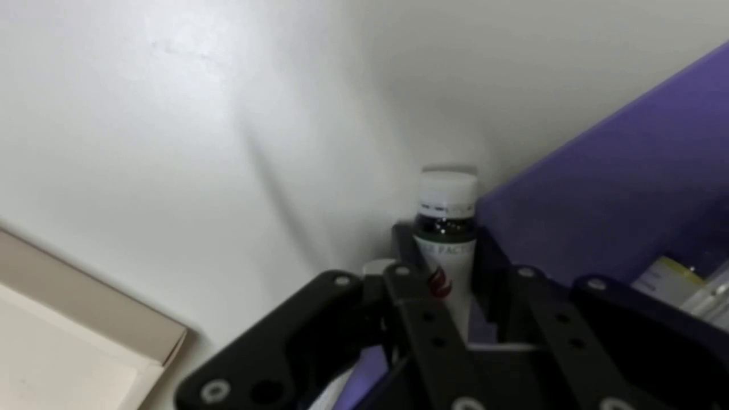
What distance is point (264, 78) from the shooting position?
0.505ft

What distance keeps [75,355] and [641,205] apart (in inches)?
9.90

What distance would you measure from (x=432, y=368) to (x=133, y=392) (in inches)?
5.73

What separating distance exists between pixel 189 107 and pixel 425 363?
0.416 ft

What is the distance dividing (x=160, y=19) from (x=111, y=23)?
1.7cm

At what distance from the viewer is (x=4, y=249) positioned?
158mm

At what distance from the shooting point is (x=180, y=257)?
0.173 metres

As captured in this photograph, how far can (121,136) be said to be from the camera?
15.8cm

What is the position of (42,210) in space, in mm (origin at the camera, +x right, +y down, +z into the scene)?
(-128, 2, 165)

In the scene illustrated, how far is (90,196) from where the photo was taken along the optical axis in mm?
164

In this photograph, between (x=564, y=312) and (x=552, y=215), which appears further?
(x=552, y=215)

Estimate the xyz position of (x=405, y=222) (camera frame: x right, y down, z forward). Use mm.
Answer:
(16, 6, 172)

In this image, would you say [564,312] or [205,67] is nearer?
[564,312]

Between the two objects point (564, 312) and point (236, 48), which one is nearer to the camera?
point (564, 312)

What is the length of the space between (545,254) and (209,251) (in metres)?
0.142

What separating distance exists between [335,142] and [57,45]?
10.3 cm

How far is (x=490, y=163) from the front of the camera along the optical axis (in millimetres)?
167

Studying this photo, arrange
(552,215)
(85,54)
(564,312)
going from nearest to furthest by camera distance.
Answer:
(564,312) → (85,54) → (552,215)

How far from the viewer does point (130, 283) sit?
0.175 m

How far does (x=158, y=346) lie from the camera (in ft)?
0.540

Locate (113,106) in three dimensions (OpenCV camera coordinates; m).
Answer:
(-0.093, -0.037, 0.154)

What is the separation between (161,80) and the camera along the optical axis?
0.152m

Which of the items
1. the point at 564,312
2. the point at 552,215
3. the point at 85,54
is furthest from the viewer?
the point at 552,215
